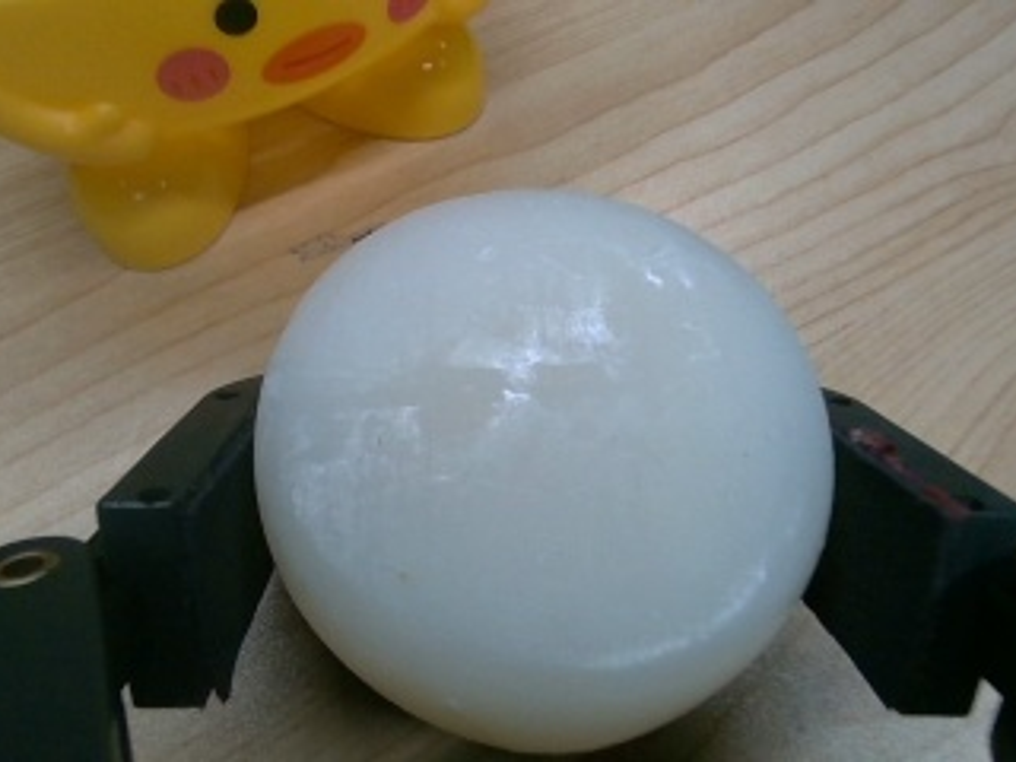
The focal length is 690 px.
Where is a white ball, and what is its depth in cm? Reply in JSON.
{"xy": [544, 452], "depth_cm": 6.9}
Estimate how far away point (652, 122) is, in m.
0.149
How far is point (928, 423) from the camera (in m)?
0.115
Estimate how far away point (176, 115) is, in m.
0.103
